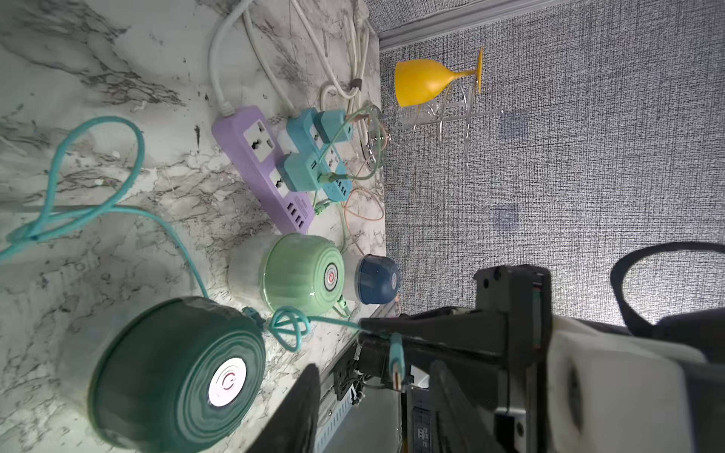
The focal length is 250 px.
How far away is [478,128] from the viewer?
686 millimetres

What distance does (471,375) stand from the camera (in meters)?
0.127

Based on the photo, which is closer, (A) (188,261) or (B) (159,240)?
(B) (159,240)

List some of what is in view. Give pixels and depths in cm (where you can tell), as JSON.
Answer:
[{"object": "purple power strip", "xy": [255, 156], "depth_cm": 27.8}, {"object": "teal cable", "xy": [396, 354]}]

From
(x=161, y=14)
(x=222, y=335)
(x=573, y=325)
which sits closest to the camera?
(x=573, y=325)

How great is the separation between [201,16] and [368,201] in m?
0.459

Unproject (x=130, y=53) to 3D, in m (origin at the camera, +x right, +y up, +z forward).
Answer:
(-0.188, 0.130, 0.198)

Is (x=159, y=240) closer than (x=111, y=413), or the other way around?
(x=111, y=413)

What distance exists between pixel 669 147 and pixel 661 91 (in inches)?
4.44

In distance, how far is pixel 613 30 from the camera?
0.548m

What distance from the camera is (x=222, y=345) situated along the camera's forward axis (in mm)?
158

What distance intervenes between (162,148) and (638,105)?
2.823 ft

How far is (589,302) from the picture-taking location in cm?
66.0

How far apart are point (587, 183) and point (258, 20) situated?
0.745 m

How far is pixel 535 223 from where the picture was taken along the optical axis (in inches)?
26.57

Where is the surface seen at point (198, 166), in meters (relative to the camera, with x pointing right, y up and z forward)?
(-0.169, 0.059, 0.249)

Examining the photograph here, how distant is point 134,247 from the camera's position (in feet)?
0.670

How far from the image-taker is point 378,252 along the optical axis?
0.746m
